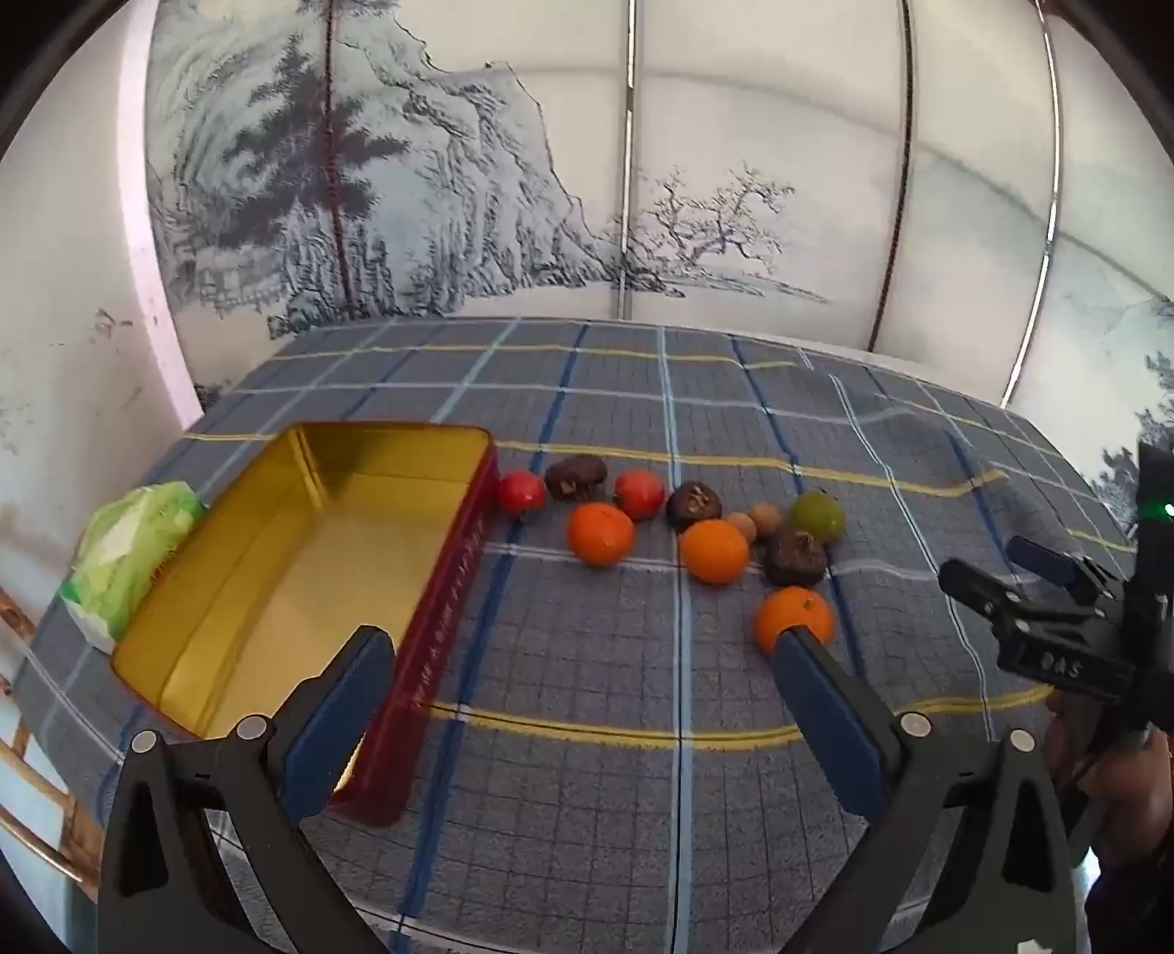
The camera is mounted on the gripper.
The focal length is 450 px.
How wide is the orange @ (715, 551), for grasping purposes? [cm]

Approximately 4.4 cm.

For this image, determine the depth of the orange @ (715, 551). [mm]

Approximately 276 mm.

